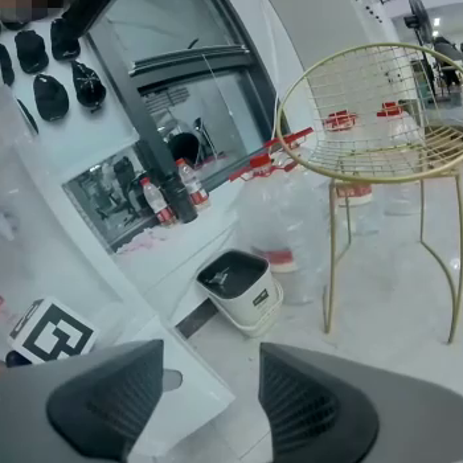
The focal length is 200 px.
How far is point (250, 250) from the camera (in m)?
0.698
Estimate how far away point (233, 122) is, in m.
1.212
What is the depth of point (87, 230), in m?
0.263
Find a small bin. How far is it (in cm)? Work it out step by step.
Pixel: (237, 285)
Opposite edges: (218, 255), (272, 322)
Span in pixels = sqrt((272 - 218)^2 + (322 - 255)^2) = 86 px
Physical span ≈ 31.8 cm
Depth = focal length * physical span / span in pixels = 200 * 31.8 / 86 = 74.0 cm
